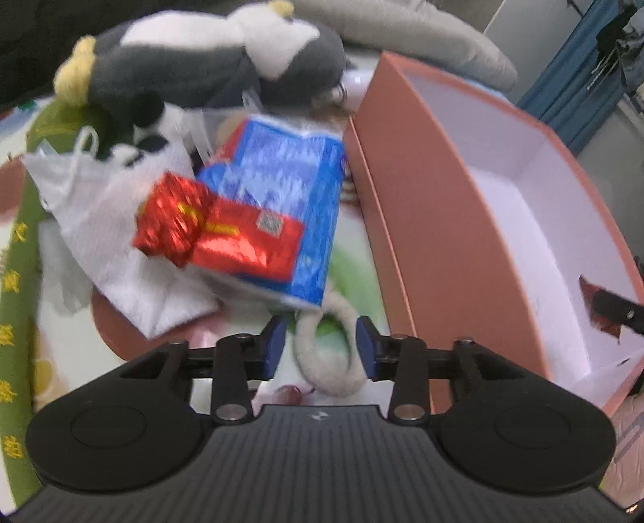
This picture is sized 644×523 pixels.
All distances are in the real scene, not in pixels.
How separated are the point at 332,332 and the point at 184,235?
12.2cm

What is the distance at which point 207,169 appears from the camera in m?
0.20

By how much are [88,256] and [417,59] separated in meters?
0.76

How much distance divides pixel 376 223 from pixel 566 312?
1.015 ft

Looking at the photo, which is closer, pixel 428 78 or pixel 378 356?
pixel 378 356

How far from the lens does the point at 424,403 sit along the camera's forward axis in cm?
6.3

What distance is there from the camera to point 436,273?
18.0 cm

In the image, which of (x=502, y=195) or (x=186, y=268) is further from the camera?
(x=502, y=195)

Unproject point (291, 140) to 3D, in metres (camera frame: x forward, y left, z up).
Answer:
(0.224, 0.024, 0.088)

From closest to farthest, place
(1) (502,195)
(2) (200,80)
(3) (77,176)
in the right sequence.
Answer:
(3) (77,176), (2) (200,80), (1) (502,195)

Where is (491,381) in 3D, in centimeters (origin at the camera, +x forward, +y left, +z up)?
(6.5, -4.5, -3.4)

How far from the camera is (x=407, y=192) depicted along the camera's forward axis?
214mm

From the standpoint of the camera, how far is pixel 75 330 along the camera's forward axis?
0.500 feet

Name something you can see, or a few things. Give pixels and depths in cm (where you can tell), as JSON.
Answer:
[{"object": "pink box", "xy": [411, 193], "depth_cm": 20.9}, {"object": "grey-white penguin plush", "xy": [201, 52], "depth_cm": 21.0}, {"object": "blue packet", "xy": [290, 181], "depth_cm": 20.2}, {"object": "green strip", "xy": [20, 282]}, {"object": "white bag", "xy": [101, 225], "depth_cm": 14.5}]

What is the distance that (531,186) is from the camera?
15.26 inches

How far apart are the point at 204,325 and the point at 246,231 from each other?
0.07 metres

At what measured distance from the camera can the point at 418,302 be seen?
0.642 ft

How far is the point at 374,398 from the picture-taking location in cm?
19.4
